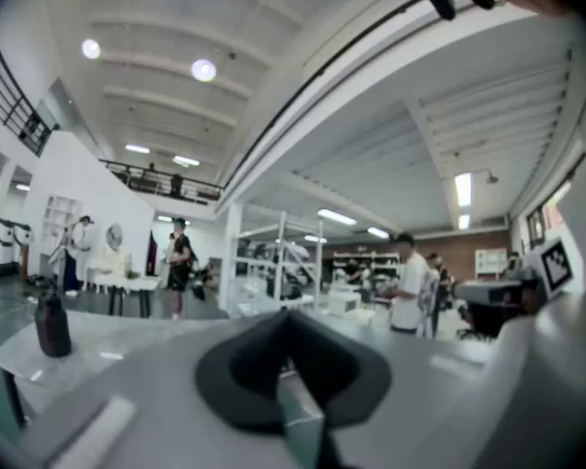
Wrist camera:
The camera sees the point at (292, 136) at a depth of 158 cm.
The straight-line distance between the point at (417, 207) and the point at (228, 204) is 458 cm.
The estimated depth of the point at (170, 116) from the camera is 446 cm.
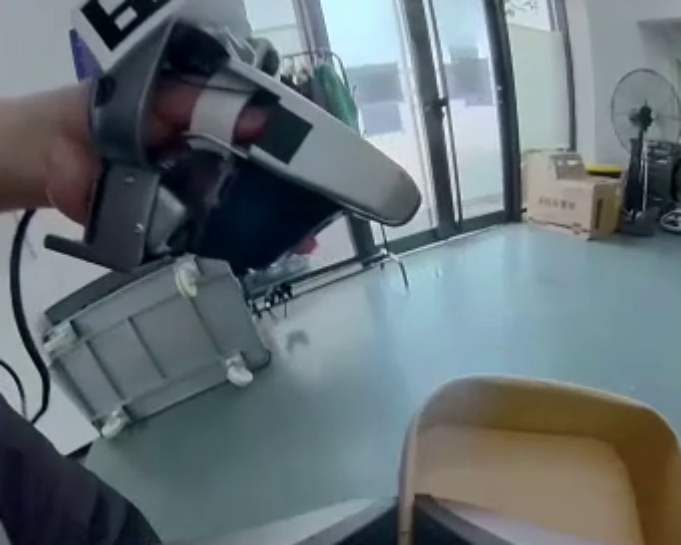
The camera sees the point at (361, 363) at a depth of 130 cm.
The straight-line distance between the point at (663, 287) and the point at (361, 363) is 182 cm.
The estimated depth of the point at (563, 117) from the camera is 266 cm.
